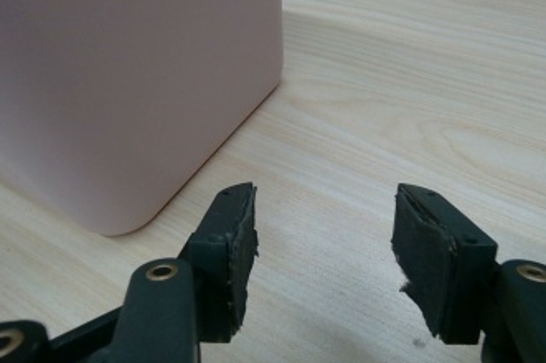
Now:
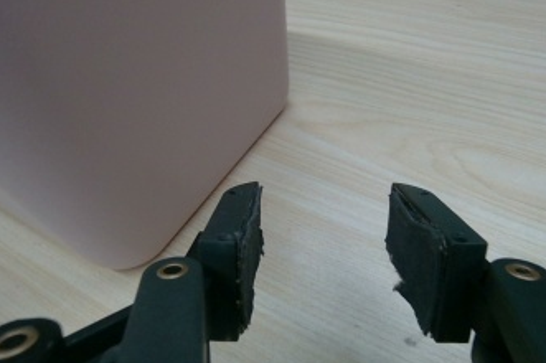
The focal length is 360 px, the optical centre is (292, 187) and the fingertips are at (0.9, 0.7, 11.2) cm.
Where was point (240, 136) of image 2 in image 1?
[232, 109]
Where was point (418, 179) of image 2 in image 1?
[407, 156]
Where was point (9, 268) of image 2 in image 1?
out of view
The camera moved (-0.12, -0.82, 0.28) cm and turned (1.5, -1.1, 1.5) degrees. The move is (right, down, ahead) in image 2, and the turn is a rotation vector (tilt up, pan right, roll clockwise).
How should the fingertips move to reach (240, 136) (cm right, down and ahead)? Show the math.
Match in image 1: (232, 109)
Lens distortion: small
Without the rotation = (232, 109) rotated by (-1.5, 1.1, -1.5) degrees = (237, 121)
Shift in y = 121 - 136 = -15 px
Pixels from centre = 121 - 187 = -66 px
Depth = (focal length * move down - pixels from centre * move ahead) / shift = (360 * (-0.82) - (-66) * 0.28) / (-15) = (-295.2 - (-18.48)) / (-15) = -276.72 / (-15) = 18.4 cm
Right of the camera = (x - centre x) * depth / focal length = (240 - 292) * 18.4 / 360 = -2.7 cm
Down from the camera = (y - centre y) * depth / focal length = (136 - 187) * 18.4 / 360 = -2.6 cm
Offset = (right, down, depth) - fingertips = (-2.7, -2.6, 18.4) - (0.9, 0.7, 11.2) = (-3.6, -3.3, 7.2) cm
Between the fingers? no
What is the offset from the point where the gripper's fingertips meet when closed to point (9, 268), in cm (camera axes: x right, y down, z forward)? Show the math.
Match in image 1: out of view, so can't triangulate
Depth by eye ≈ 16.0 cm
Right of the camera ≈ -12.8 cm
Down from the camera ≈ 3.6 cm
Offset = (right, down, depth) - fingertips = (-12.8, 3.6, 16.0) - (0.9, 0.7, 11.2) = (-13.7, 2.9, 4.8) cm
Between the fingers? no
